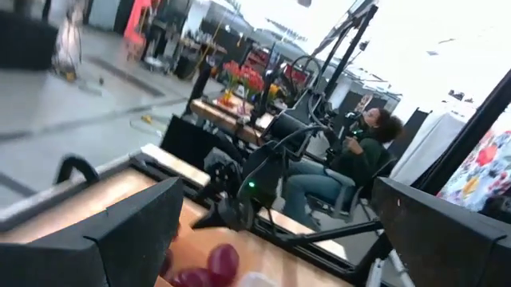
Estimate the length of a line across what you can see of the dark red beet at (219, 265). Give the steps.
Actual size ≈ 6.3 cm
Edge pixels: (207, 265), (238, 265)
Size in pixels = 238 − 207 = 31 px
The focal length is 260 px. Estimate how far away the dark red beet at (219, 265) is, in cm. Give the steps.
Distance = focal length × actual size ÷ size in pixels = 260 × 6.3 ÷ 31 = 52.8 cm
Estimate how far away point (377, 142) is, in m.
2.064
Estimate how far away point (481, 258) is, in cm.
6.1
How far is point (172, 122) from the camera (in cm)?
175.4
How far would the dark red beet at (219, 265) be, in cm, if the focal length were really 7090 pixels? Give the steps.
Distance = focal length × actual size ÷ size in pixels = 7090 × 6.3 ÷ 31 = 1440.9 cm
